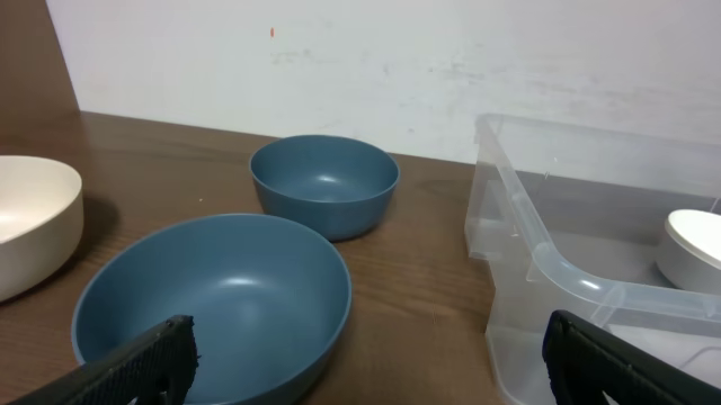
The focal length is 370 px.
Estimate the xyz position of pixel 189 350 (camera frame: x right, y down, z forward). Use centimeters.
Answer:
(-4.8, 4.1, 10.0)

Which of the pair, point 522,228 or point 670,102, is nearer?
point 522,228

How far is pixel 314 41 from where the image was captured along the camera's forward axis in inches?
20.93

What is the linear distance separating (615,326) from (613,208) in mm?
300

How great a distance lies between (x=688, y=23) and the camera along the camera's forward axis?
0.474 meters

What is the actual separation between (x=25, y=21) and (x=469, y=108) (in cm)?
65.6

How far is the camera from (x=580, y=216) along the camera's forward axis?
436mm

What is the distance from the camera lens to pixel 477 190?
38.3 centimetres

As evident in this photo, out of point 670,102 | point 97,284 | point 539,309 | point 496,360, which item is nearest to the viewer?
point 539,309

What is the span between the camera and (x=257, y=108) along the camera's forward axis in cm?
59.4

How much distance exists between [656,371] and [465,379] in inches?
9.12

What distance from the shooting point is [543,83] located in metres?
0.530

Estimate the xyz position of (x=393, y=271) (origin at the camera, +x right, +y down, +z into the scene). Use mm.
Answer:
(30, 68, 364)

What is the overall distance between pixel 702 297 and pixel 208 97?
24.67 inches

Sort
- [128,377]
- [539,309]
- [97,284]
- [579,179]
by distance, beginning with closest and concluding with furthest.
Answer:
[128,377]
[539,309]
[97,284]
[579,179]

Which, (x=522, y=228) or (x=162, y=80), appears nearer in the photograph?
(x=522, y=228)

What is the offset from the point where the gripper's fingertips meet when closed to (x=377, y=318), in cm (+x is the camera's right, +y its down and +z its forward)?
(1.4, 6.5, 21.6)

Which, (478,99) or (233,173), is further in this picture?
(478,99)

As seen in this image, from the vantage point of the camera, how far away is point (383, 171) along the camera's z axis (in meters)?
0.438

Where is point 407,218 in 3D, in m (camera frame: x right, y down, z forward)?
(0.054, 0.019, 0.448)

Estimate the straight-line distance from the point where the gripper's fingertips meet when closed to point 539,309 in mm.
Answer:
153

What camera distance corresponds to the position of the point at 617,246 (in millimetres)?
431

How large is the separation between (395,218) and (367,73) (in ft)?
0.784

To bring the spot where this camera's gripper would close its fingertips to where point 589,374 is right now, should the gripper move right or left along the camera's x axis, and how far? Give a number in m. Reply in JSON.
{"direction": "right", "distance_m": 0.046}

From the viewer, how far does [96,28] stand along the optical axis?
0.552 m

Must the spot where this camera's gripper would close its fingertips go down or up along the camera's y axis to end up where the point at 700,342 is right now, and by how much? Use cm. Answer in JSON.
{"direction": "down", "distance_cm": 3.7}

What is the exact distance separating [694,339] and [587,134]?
0.251m
